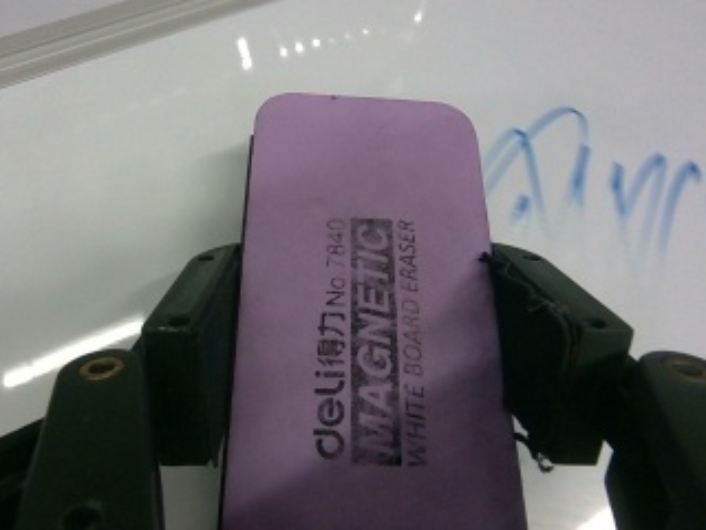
**Question:** Estimate the distance from the camera to the purple eraser at pixel (362,288).
**Answer:** Around 8.6 centimetres.

**Question:** distance from camera to pixel (157,334)?
**Answer:** Around 6.4 centimetres.

**Question:** So how far away from us is pixel (433,327) in this picture?
**Answer:** Around 8.6 centimetres.

**Question:** Is pixel (78,206) or pixel (347,146) the nearer one?
**Answer:** Pixel (347,146).

**Question:** Please compute the straight-line distance between the purple eraser at pixel (362,288) and pixel (78,206).
**Answer:** Around 8.5 centimetres.

**Question:** Find how much deeper pixel (12,356) is than pixel (356,361) in this image.
**Answer:** Around 2.5 centimetres.

